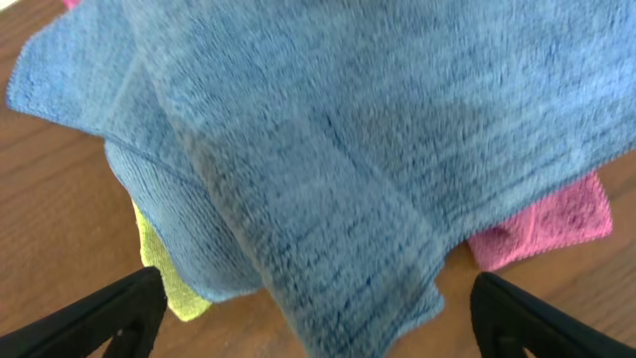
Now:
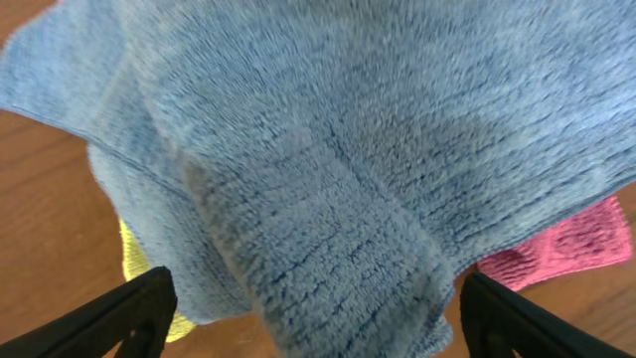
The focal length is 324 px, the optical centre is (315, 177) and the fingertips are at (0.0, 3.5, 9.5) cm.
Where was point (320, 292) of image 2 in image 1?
[321, 261]
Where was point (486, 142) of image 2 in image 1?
[472, 129]
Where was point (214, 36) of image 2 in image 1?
[218, 37]
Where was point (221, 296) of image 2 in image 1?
[232, 275]
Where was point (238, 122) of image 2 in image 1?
[244, 115]
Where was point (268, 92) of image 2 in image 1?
[270, 88]
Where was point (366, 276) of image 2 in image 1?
[361, 249]
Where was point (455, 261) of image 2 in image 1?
[446, 238]
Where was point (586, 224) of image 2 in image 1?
[570, 203]
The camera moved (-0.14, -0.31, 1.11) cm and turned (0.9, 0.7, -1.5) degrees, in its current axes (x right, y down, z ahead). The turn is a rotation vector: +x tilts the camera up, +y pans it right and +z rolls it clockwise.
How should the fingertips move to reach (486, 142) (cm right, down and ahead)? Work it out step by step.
Same point in image 1: (472, 129)
Lens distortion: small
Corrected for the turn = (472, 129) rotated by (-0.9, -0.7, 1.5) degrees = (468, 138)
Disparity in x = 468 - 486 = -18 px
Pixels from centre = 468 - 315 = 153 px
Depth = (focal length * move right - pixels from centre * move ahead) / disparity = (324 * (-0.14) - 153 * 1.11) / (-18) = (-45.36 - 169.83) / (-18) = -215.19 / (-18) = 12.0 cm
Right of the camera = (x - centre x) * depth / focal length = (486 - 315) * 12.0 / 324 = 6.3 cm
Down from the camera = (y - centre y) * depth / focal length = (142 - 177) * 12.0 / 324 = -1.3 cm
Offset = (right, down, depth) - fingertips = (6.3, -1.3, 12.0) - (0.0, 3.5, 9.5) = (6.3, -4.8, 2.5) cm
Would closing now pinch that exact spot? no
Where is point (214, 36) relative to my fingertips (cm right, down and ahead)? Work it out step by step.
Same point in image 1: (218, 37)
Lens distortion: small
Corrected for the turn = (218, 37) rotated by (-0.9, -0.7, 1.5) degrees = (218, 40)
Disparity in x = 218 - 214 = 4 px, too small to triangulate
Depth: about 11.2 cm
Right of the camera = (x - centre x) * depth / focal length = (214 - 315) * 11.2 / 324 = -3.5 cm
Down from the camera = (y - centre y) * depth / focal length = (36 - 177) * 11.2 / 324 = -4.9 cm
Offset = (right, down, depth) - fingertips = (-3.5, -4.9, 11.2) - (0.0, 3.5, 9.5) = (-3.5, -8.4, 1.7) cm
Would closing now pinch that exact spot? no
